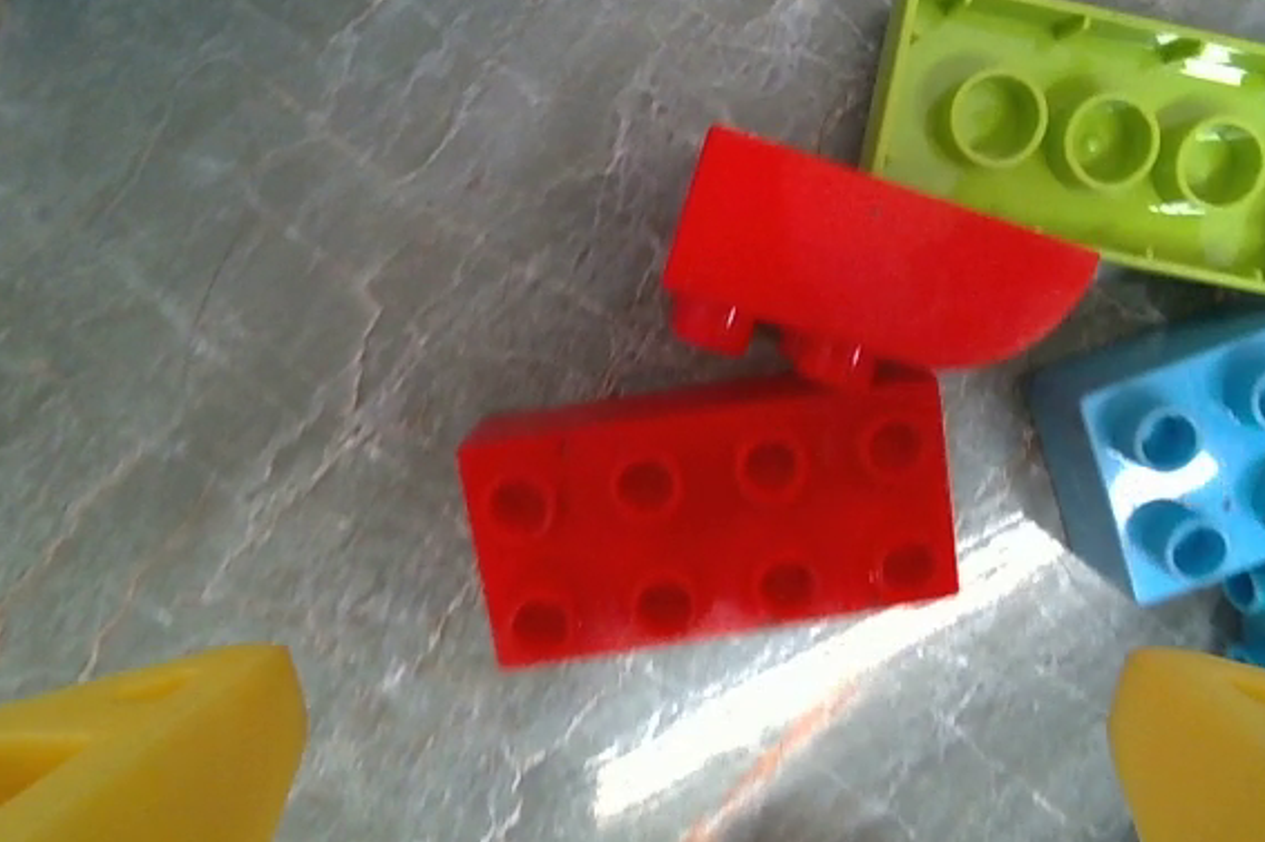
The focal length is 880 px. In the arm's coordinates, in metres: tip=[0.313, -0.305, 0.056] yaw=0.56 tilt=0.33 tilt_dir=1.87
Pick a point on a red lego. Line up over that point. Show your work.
Red lego: pixel (736, 505)
Going straight down, the gripper lands at: (691, 602)
Gap right in the image ≈ 0.007 m
Gap up in the image ≈ 0.013 m
Image right, in the arm's axes = (cos(yaw), sin(yaw)) = (cos(0.56), sin(0.56)) = (0.847, 0.531)
Image up, in the arm's axes = (-sin(yaw), cos(yaw)) = (-0.531, 0.847)
Move = gap right × image right + gap up × image up = 0.007 × (0.847, 0.531) + 0.013 × (-0.531, 0.847) = (-0.001, 0.015) m
Goal = tip + move = (0.313, -0.305) + (-0.001, 0.015) = (0.312, -0.290) m
Distance to move = √((-0.001)² + 0.015²) = 0.015 m
Lined up before moving (within 0.02 m)? 0.015 < 0.02, so yes
